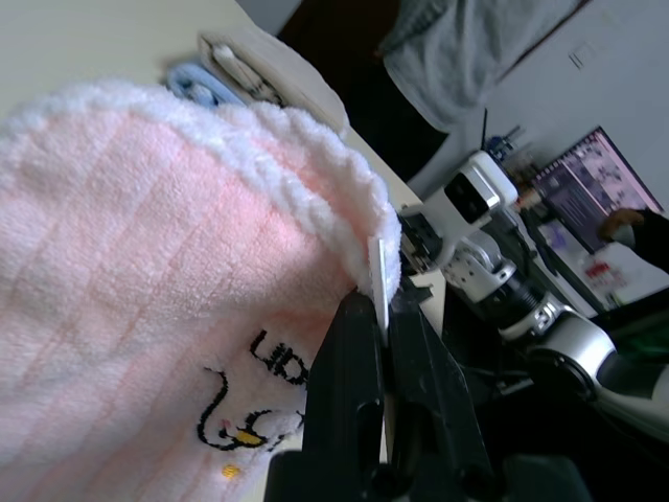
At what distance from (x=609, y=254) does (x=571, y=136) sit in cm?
75.8

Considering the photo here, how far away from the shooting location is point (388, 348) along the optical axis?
0.303ft

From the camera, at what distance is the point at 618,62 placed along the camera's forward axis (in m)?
1.941

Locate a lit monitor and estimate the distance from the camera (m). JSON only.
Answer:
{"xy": [595, 188], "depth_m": 2.147}

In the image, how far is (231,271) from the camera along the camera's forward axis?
0.373 ft

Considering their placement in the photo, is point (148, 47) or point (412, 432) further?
point (148, 47)

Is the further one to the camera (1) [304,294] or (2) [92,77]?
(2) [92,77]

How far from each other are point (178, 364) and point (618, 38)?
2.463 m

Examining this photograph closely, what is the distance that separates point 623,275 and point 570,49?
52.88 inches

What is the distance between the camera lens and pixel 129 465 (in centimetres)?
12.6

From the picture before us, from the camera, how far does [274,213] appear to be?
0.115 meters

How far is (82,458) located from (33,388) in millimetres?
28

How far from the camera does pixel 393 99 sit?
115.2 centimetres

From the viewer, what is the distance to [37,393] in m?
0.109

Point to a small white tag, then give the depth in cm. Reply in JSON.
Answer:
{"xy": [378, 281], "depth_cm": 9.9}

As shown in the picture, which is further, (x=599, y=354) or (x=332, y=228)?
(x=599, y=354)

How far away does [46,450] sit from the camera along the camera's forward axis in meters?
0.115

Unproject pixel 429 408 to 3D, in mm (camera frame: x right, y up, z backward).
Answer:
(17, -27, -73)

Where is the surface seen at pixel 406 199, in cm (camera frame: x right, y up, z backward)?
(12.9, 9.9, -74.4)

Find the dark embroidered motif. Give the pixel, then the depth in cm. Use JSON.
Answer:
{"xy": [251, 417], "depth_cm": 12.6}
